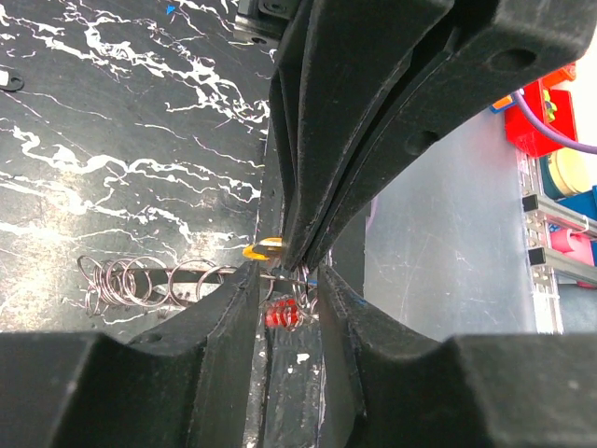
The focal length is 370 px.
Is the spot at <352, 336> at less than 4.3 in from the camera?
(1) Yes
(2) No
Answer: (1)
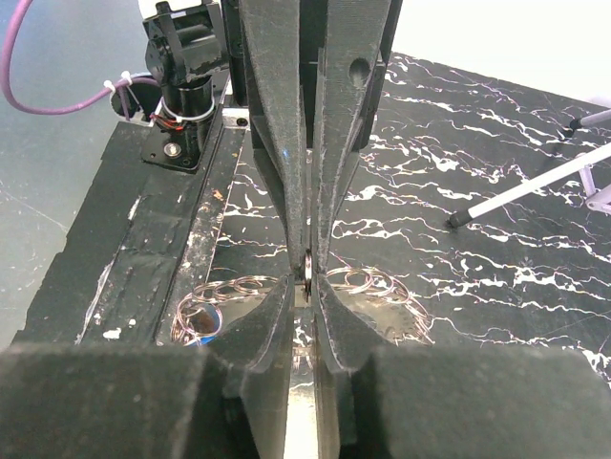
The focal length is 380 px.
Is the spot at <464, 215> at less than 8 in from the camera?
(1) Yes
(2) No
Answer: (2)
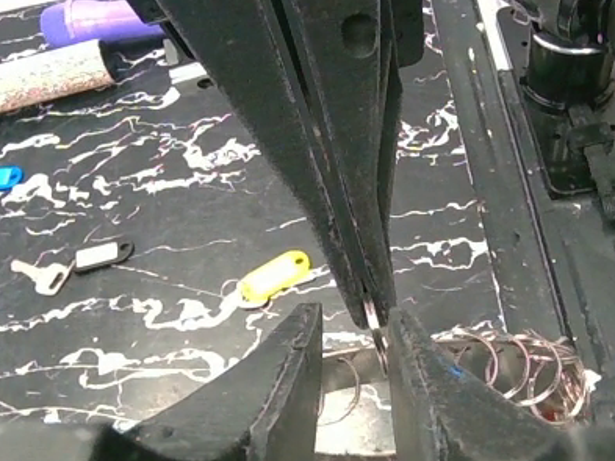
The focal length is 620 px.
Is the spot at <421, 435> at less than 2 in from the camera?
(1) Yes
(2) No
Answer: (2)
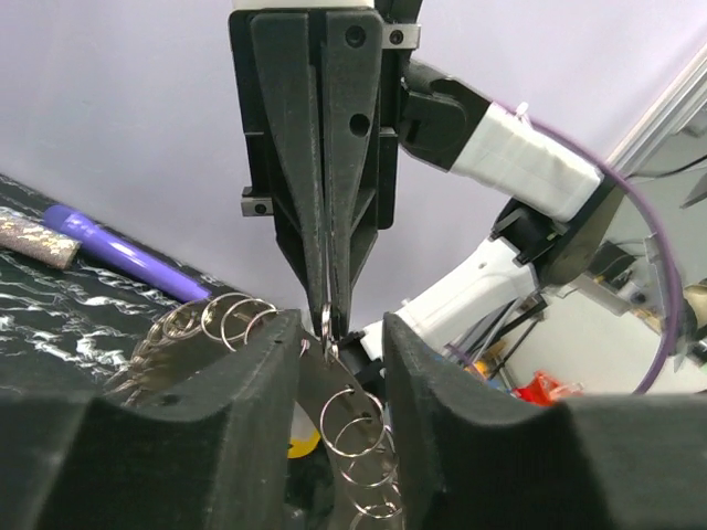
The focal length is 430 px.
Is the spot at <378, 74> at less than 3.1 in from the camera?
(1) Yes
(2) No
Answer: (2)
